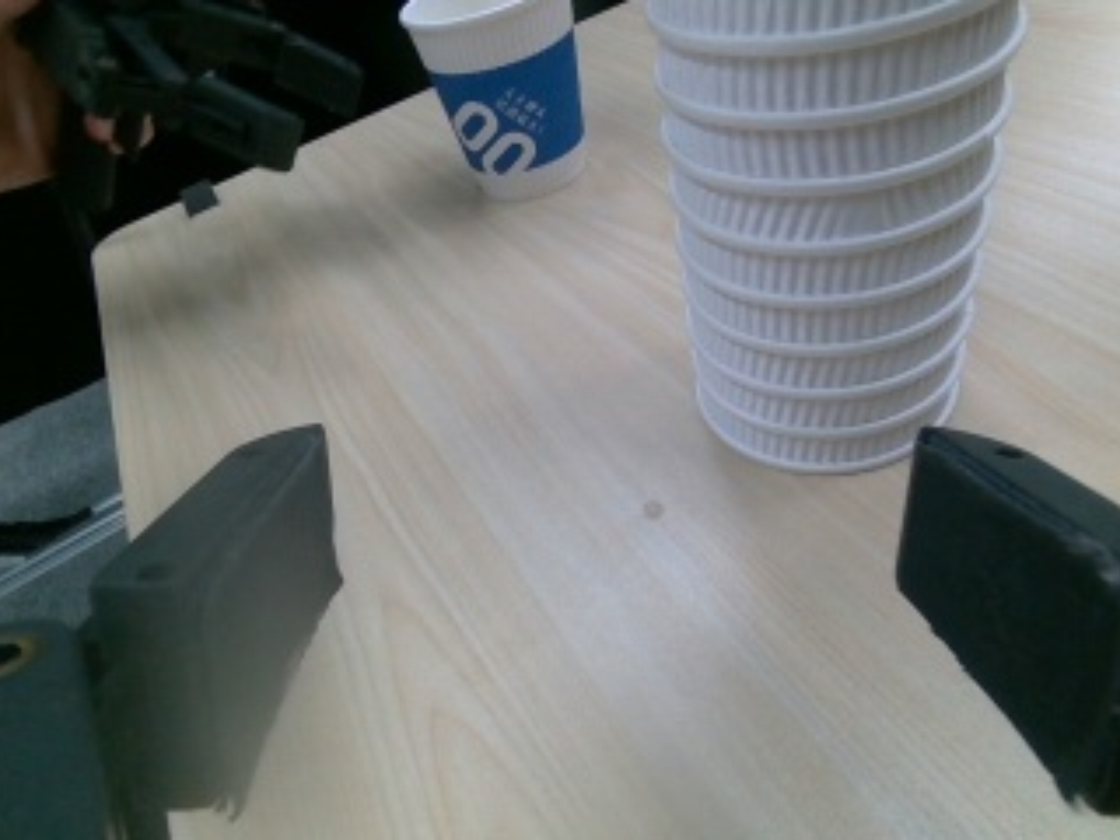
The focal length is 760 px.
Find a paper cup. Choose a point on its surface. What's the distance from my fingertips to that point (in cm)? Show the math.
Where the fingertips would meet: at (608, 463), depth: about 11.2 cm
Paper cup: at (502, 96), depth: about 34.0 cm
Ahead = object depth - fingertip depth = 34.0 - 11.2 = 22.8 cm
Right of the fingertips: about -2.9 cm
Down from the fingertips: about -15.1 cm
Straight-line distance = sqrt(ahead^2 + right^2 + down^2) = sqrt(22.8^2 + (-2.9)^2 + (-15.1)^2) = 27.5 cm
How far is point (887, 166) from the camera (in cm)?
15.4
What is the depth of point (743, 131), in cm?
15.8
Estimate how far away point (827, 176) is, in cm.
15.7
